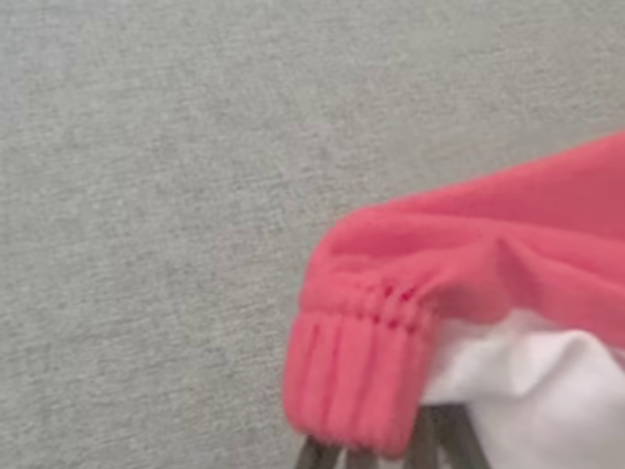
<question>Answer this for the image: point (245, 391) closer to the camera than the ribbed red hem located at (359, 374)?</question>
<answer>Nope</answer>
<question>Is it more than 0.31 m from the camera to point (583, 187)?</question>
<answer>Nope</answer>
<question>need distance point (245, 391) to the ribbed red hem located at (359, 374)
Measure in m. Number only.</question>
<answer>0.088</answer>
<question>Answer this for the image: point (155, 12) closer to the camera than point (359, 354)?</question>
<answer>Nope</answer>
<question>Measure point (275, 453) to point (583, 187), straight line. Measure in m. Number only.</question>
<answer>0.084</answer>
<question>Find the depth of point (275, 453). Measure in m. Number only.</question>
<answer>0.165</answer>
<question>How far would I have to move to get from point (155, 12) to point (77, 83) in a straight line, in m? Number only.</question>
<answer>0.045</answer>
